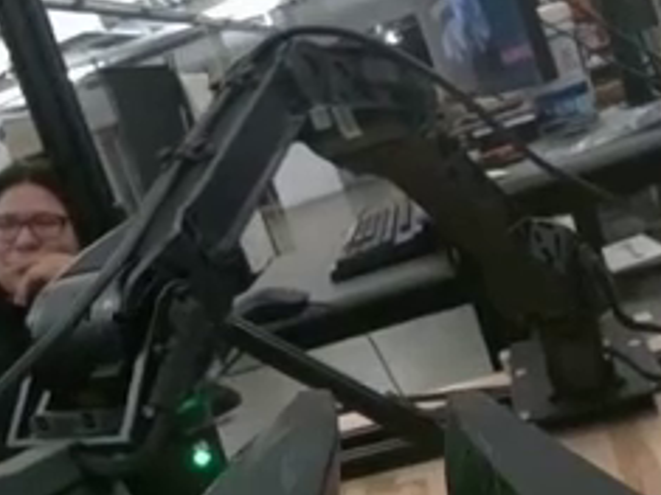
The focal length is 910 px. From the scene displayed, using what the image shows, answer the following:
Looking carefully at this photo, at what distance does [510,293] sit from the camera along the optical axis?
0.739m

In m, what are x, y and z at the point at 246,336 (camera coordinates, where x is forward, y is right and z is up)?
(0.786, -0.073, -0.076)

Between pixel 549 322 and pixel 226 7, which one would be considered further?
pixel 226 7

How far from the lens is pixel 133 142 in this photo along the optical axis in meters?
4.243

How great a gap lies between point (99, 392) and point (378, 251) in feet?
3.175

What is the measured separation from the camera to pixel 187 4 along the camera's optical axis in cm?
464.2

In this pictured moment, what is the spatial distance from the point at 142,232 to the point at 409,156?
0.775ft

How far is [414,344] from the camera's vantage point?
123.8 cm

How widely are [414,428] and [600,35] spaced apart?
108.5cm

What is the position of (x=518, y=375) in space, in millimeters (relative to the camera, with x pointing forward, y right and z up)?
(815, 166, -114)

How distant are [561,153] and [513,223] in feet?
2.046

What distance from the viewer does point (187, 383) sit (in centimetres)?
37.4

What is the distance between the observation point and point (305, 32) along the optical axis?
50.4 centimetres

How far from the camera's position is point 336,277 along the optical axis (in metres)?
1.349

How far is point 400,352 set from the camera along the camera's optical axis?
124.0cm

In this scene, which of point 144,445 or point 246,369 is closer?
point 144,445

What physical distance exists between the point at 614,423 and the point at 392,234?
25.68 inches

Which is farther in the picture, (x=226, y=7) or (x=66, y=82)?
(x=226, y=7)

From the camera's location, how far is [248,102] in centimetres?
47.3

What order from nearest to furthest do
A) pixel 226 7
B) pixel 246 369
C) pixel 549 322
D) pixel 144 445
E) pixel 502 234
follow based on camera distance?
pixel 144 445
pixel 502 234
pixel 549 322
pixel 246 369
pixel 226 7

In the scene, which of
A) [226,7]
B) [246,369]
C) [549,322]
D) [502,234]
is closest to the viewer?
[502,234]

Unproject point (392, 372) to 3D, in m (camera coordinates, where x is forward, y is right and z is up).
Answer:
(1.237, 0.083, -0.169)

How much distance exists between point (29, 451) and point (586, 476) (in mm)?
327
